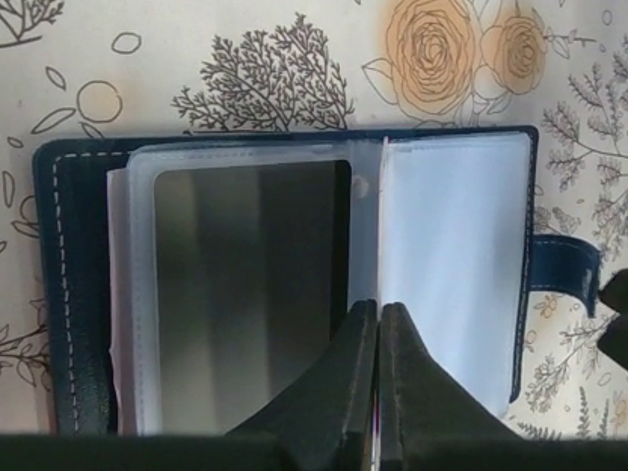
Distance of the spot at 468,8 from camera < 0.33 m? yes
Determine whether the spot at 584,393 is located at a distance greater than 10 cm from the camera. yes
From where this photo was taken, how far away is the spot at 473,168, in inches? Somewhere near 8 in.
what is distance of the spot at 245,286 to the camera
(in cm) The camera is 17 cm from the spot at 245,286.
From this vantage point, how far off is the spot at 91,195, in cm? Around 14 cm.
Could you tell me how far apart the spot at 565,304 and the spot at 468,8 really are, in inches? The distance is about 5 in.
